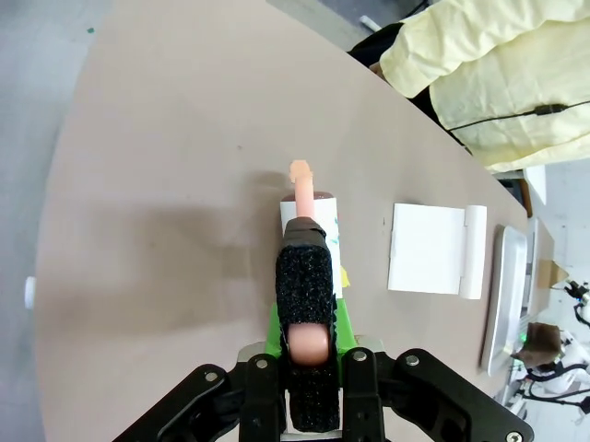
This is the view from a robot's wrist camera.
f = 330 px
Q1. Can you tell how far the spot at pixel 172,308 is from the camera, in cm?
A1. About 21.2 centimetres

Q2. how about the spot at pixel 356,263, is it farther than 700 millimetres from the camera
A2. No

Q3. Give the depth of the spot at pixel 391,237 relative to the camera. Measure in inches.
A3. About 14.8 inches

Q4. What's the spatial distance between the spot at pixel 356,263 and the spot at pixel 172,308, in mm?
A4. About 191 millimetres

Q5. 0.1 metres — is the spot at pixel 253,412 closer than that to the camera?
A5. Yes

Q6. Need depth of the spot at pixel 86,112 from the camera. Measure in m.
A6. About 0.167 metres

